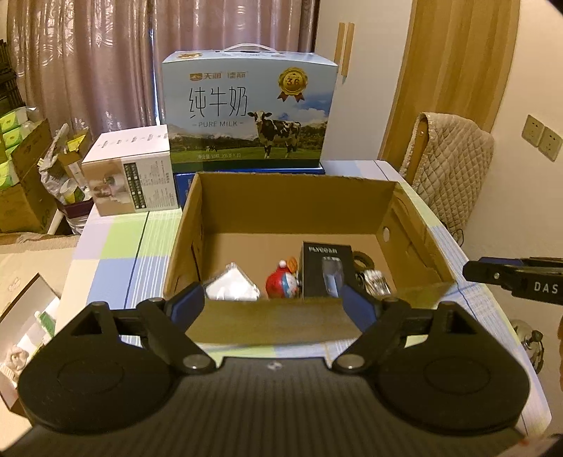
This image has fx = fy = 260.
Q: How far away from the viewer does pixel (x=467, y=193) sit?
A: 791 mm
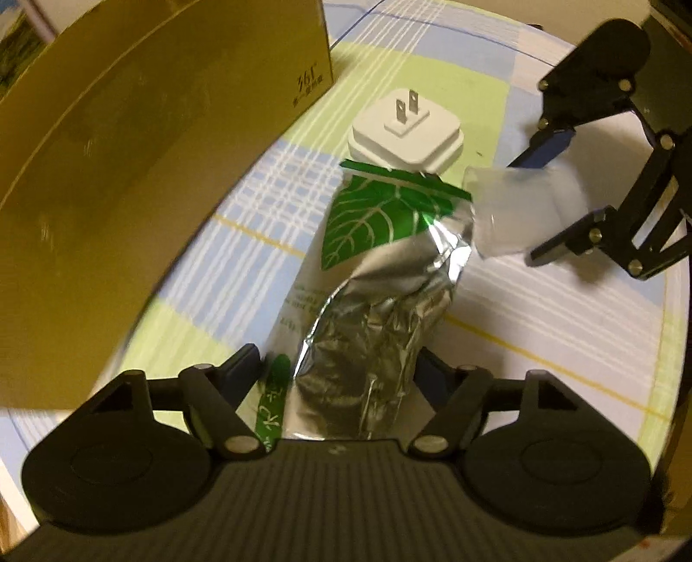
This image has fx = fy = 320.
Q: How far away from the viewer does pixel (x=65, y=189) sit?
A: 101 mm
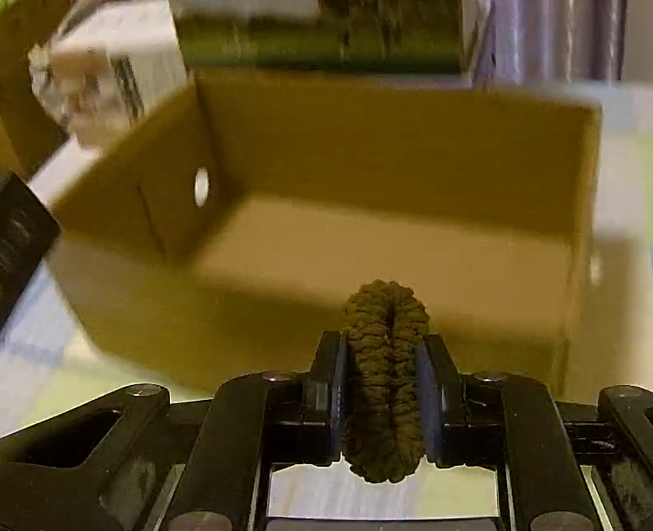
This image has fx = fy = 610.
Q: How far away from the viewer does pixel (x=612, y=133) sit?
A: 569 mm
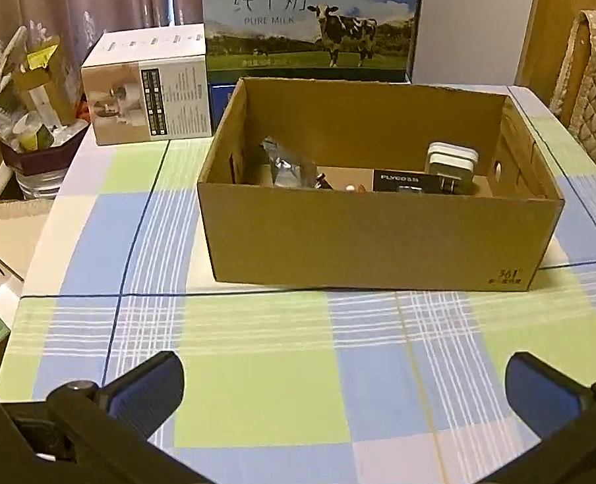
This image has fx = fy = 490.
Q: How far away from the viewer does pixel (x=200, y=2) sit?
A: 1509 mm
